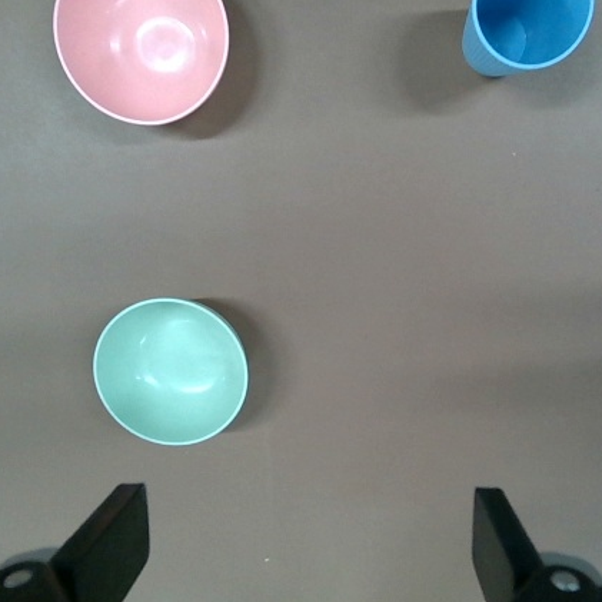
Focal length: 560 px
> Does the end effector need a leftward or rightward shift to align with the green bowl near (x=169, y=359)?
Left.
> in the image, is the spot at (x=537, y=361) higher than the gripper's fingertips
Yes.
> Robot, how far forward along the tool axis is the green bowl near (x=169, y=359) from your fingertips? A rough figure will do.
About 36 centimeters.
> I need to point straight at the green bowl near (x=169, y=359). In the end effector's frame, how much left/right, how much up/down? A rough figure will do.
Left: 16 centimeters, down: 4 centimeters.
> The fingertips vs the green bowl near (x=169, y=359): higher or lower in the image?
Lower.
